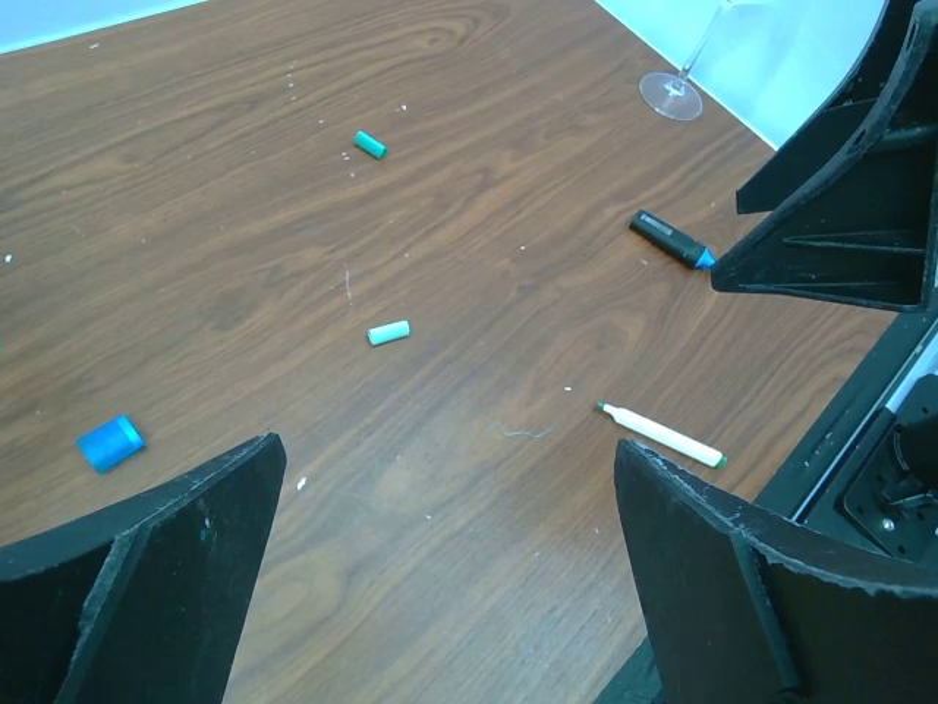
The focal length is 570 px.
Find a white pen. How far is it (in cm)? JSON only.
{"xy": [623, 417], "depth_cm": 45.0}
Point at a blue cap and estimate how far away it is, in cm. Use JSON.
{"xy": [115, 440], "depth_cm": 35.3}
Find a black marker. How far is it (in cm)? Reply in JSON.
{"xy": [660, 233], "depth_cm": 54.2}
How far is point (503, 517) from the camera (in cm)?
40.0
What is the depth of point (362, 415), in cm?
41.1
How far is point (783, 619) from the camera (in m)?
0.069
